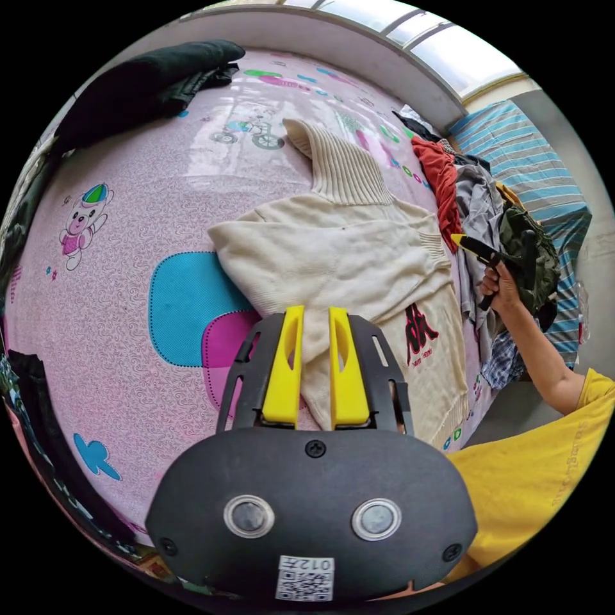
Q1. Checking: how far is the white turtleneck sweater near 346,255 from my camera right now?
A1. Around 23.0 cm.

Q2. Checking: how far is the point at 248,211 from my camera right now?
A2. Around 20.2 cm.

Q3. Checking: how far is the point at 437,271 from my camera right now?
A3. Around 32.8 cm.

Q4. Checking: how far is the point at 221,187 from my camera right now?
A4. Around 18.9 cm.

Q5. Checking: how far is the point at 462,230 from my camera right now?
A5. Around 40.0 cm.

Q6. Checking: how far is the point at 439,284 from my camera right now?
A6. Around 32.4 cm.

